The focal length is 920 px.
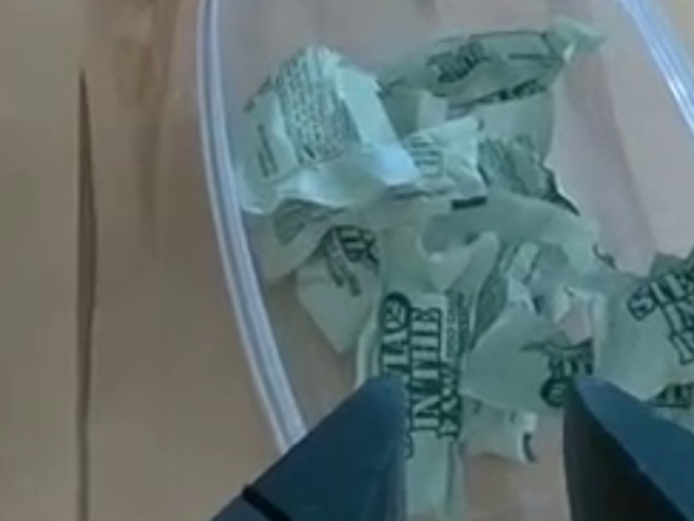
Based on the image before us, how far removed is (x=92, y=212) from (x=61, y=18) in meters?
0.050

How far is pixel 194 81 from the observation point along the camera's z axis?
21.9 centimetres

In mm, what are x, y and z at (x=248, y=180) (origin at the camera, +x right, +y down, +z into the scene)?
(-17, -14, 166)

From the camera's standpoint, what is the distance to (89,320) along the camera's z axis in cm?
19.2

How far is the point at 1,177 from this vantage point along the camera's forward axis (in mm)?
202

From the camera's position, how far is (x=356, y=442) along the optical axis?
0.085 meters

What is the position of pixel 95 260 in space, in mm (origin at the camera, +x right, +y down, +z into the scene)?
(-52, 0, 197)

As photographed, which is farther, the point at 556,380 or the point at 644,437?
the point at 556,380

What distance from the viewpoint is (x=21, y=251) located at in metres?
0.196

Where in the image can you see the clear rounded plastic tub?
[260, 334]

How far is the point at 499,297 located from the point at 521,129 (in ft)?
0.142

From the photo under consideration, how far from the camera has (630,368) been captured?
0.165m

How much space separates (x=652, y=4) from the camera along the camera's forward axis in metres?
0.251

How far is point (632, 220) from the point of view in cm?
22.0

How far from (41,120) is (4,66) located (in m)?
0.016

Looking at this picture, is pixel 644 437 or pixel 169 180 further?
pixel 169 180

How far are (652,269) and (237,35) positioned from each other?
0.370 feet
